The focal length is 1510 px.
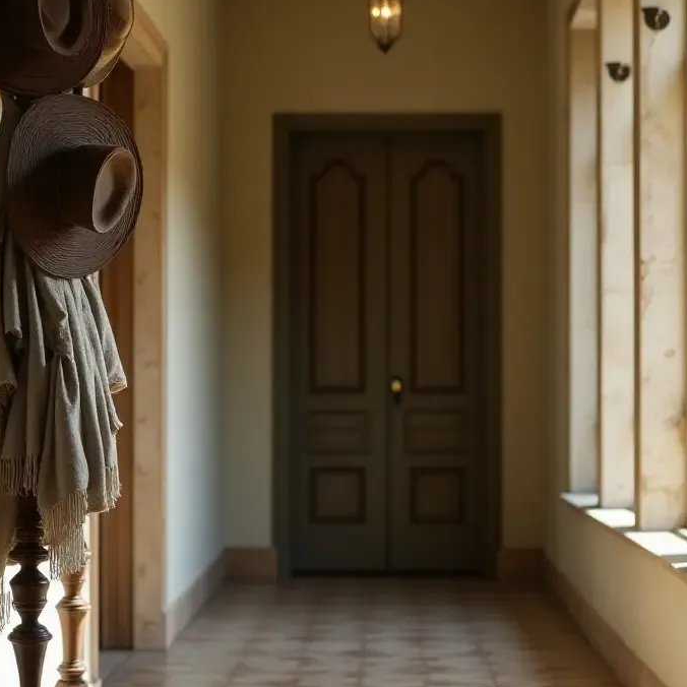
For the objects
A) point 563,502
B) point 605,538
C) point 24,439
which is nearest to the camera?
point 24,439

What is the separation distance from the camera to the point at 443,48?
31.9 ft

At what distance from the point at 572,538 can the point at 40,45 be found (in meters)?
5.15

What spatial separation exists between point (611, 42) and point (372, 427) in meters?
3.42

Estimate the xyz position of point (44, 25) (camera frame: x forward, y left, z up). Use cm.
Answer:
(382, 75, 80)

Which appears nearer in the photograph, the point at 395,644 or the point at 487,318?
the point at 395,644

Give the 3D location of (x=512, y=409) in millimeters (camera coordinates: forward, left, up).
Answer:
(9625, -1078, -418)

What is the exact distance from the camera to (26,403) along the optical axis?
12.3ft

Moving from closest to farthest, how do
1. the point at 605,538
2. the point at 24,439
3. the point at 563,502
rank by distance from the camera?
the point at 24,439
the point at 605,538
the point at 563,502

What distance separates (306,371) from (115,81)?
10.4 ft

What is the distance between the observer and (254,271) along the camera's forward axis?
9.70 m

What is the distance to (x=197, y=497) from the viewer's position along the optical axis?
27.8 ft

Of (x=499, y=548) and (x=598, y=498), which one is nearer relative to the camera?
(x=598, y=498)

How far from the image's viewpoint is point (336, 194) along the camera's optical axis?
9913mm

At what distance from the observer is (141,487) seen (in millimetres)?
7162

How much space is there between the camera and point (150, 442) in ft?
23.7

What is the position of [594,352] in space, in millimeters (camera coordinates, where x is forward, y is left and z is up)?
(8286, -1373, -48)

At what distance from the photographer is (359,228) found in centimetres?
991

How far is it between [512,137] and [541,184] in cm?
35

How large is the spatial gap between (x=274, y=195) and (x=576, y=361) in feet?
8.05

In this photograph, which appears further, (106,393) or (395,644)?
(395,644)

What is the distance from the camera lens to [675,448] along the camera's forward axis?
6.29 meters

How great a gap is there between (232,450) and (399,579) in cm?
135
